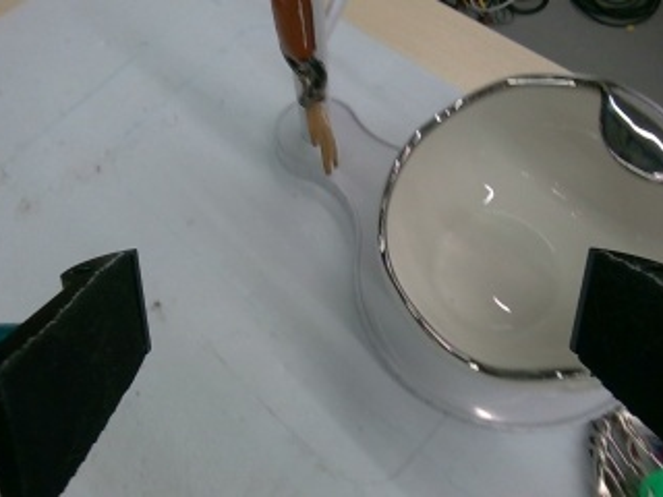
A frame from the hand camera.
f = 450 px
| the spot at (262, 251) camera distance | 28 centimetres. |
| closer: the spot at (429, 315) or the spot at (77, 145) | The spot at (429, 315). |
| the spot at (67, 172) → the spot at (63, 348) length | 29 centimetres. |
